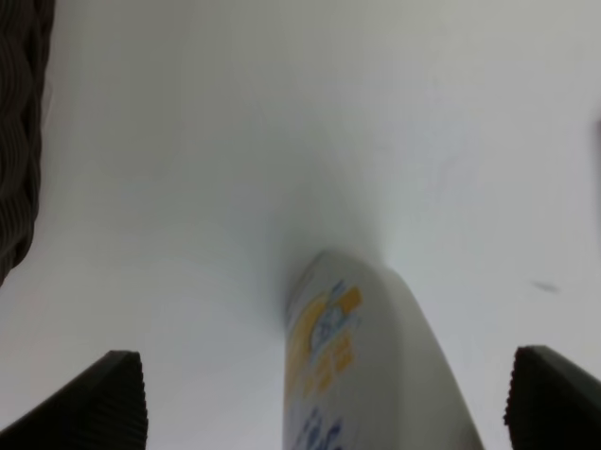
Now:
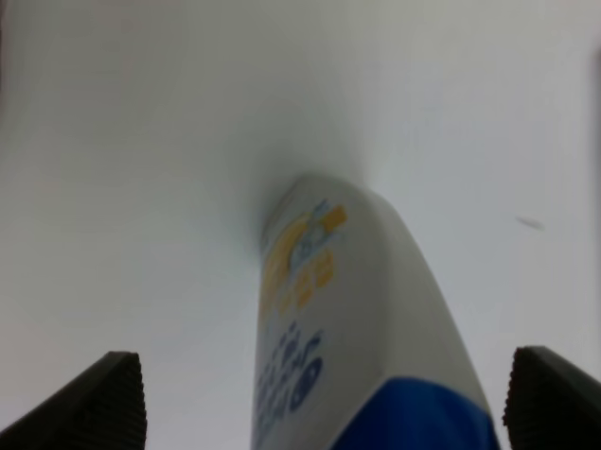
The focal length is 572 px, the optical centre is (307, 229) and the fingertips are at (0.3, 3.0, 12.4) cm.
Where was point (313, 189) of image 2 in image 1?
[331, 268]
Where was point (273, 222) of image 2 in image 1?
[294, 298]
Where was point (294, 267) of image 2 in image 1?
[315, 348]
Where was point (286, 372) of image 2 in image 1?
out of view
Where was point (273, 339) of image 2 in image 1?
[298, 423]
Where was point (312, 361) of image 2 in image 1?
out of view
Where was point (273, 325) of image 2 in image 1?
[297, 408]
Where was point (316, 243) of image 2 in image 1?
[335, 325]
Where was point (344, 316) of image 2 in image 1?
[362, 404]
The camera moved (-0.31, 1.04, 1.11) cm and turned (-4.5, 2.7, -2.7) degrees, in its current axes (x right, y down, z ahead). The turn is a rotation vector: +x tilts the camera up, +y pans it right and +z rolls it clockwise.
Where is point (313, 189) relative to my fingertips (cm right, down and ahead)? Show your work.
Same point in image 1: (331, 268)
Lens distortion: small
Corrected for the turn = (331, 268) rotated by (4.5, -2.7, 2.7) degrees = (303, 223)
Disparity in y = 223 - 189 = 34 px
Pixels from centre = 223 - 229 = -6 px
Depth = (focal length * move down - pixels from centre * move ahead) / disparity = (572 * 1.04 - (-6) * 1.11) / 34 = (594.88 - (-6.66)) / 34 = 601.54 / 34 = 17.7 cm
Right of the camera = (x - centre x) * depth / focal length = (313 - 307) * 17.7 / 572 = 0.2 cm
Down from the camera = (y - centre y) * depth / focal length = (189 - 229) * 17.7 / 572 = -1.2 cm
From the fingertips = (right, down, depth) - fingertips = (0.2, -1.2, 17.7) - (0.3, 3.0, 12.4) = (-0.1, -4.2, 5.3) cm
Between the fingers? no
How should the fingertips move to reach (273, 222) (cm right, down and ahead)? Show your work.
Same point in image 1: (294, 298)
Lens distortion: small
Corrected for the turn = (294, 298) rotated by (4.5, -2.7, 2.7) degrees = (265, 252)
Disparity in y = 252 - 222 = 30 px
Pixels from centre = 252 - 229 = 23 px
Depth = (focal length * move down - pixels from centre * move ahead) / disparity = (572 * 1.04 - 23 * 1.11) / 30 = (594.88 - 25.53) / 30 = 569.35 / 30 = 19.0 cm
Right of the camera = (x - centre x) * depth / focal length = (273 - 307) * 19.0 / 572 = -1.1 cm
Down from the camera = (y - centre y) * depth / focal length = (222 - 229) * 19.0 / 572 = -0.2 cm
From the fingertips = (right, down, depth) - fingertips = (-1.1, -0.2, 19.0) - (0.3, 3.0, 12.4) = (-1.4, -3.2, 6.6) cm
Between the fingers? no
